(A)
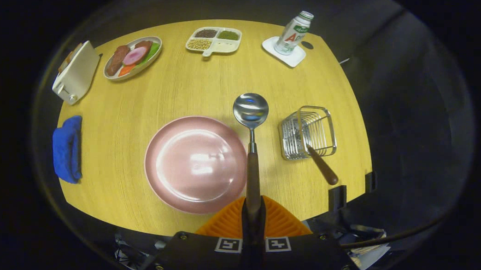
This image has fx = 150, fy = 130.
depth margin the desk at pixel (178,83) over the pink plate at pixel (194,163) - 4.8 cm
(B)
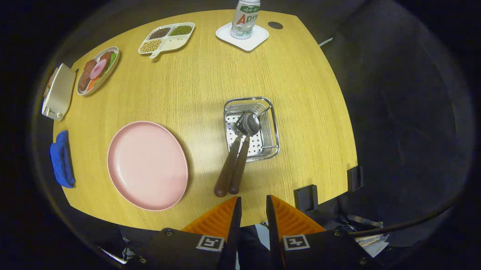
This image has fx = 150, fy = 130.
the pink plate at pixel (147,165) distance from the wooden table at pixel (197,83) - 23.6 cm
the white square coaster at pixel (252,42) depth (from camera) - 35.1 cm
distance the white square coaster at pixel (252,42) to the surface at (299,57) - 15.2 cm
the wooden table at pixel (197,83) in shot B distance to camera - 31.7 cm
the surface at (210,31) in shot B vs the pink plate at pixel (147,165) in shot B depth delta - 8.6 cm
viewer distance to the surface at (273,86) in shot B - 33.9 cm
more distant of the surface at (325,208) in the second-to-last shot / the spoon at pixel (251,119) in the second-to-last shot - the surface at (325,208) in the second-to-last shot
